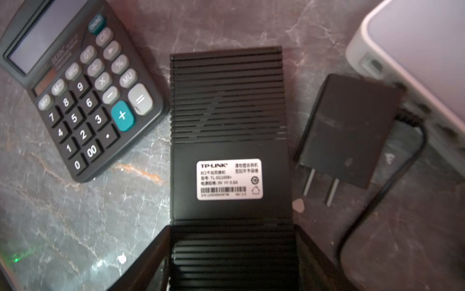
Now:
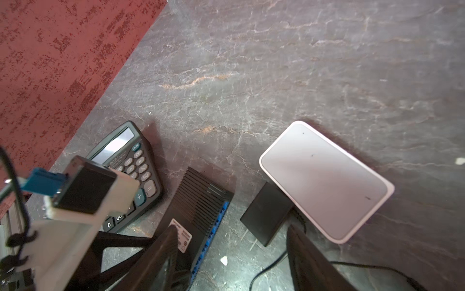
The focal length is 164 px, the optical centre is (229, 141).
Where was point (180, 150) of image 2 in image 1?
[184, 31]
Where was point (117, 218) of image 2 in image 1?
[89, 154]
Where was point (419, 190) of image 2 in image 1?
out of view
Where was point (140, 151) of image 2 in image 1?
[108, 31]
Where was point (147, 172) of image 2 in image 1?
[130, 71]
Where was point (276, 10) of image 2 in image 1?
out of view
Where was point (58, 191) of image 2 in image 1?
moved
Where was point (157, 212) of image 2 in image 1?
[158, 139]
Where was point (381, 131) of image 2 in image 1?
out of view
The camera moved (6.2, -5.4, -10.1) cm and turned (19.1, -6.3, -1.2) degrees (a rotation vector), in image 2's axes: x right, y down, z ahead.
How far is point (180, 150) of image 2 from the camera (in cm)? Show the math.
Match in image 1: (184, 31)
Lens distortion: small, but non-square pixels can throw off triangulation
Depth by eye ~ 27.4 cm
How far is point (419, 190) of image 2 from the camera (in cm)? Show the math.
Match in image 1: out of view, so can't triangulate
Depth by eye ~ 14.8 cm
